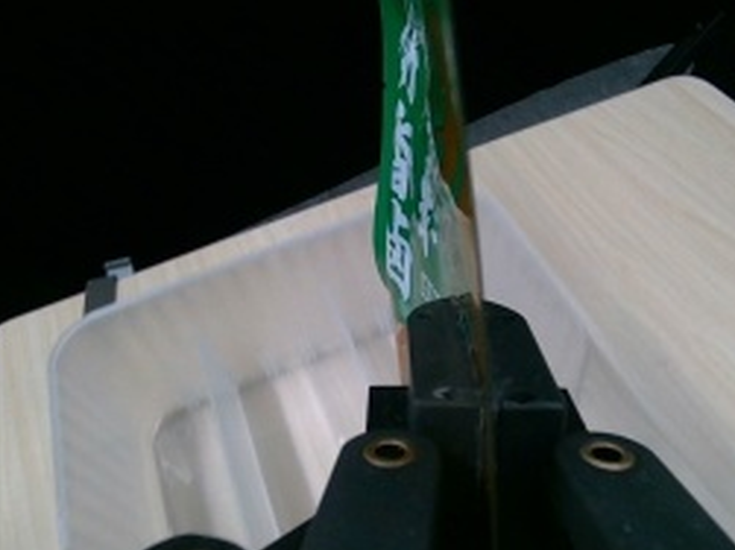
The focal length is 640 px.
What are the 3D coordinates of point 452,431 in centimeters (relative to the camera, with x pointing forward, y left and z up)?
(7.6, -1.0, -1.9)

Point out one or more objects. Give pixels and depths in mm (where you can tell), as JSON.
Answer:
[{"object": "bag", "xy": [423, 171]}, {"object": "tray", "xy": [215, 390], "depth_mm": 391}]

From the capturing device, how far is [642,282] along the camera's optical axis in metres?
0.409

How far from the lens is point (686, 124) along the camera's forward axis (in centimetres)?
50.4

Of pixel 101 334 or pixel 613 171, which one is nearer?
pixel 101 334

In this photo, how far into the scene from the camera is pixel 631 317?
0.392m

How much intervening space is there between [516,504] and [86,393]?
0.974 ft

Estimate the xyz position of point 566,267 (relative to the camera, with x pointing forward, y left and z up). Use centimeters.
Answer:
(42.6, -13.5, 0.5)

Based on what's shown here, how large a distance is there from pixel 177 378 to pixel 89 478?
8.8 centimetres

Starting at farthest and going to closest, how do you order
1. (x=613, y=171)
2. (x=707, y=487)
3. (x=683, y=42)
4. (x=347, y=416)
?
(x=683, y=42) → (x=613, y=171) → (x=347, y=416) → (x=707, y=487)

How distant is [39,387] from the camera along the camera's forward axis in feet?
1.367

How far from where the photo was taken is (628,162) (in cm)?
48.4

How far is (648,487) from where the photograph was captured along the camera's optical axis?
0.062 metres

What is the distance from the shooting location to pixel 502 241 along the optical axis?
1.154 feet

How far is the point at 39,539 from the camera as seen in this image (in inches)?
13.79

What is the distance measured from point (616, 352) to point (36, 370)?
0.372 metres

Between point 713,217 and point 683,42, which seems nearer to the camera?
point 713,217

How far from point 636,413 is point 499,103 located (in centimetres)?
110.9
